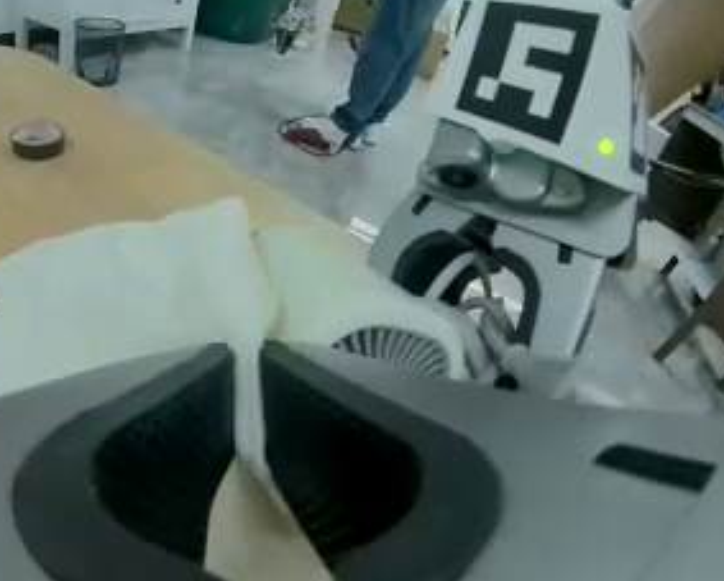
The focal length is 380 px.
Of pixel (182, 206) and pixel (556, 44), which sits deeper in the scene? Answer: Pixel (182, 206)
Tell me the distance from the viewpoint to pixel (44, 85). Answer in cm. Answer: 35 centimeters
Between pixel (364, 144) and pixel (420, 270), how far is it (cm)? Answer: 156 centimeters
Of pixel (313, 78) and pixel (141, 19), which is a longer way from the camera? Answer: Pixel (313, 78)
How much deeper does pixel (364, 144) sit in the image than pixel (420, 270) (cm)? Answer: 143 centimeters
Straight-line distance, pixel (141, 19) to pixel (44, 85) (cm)? Answer: 154 centimeters
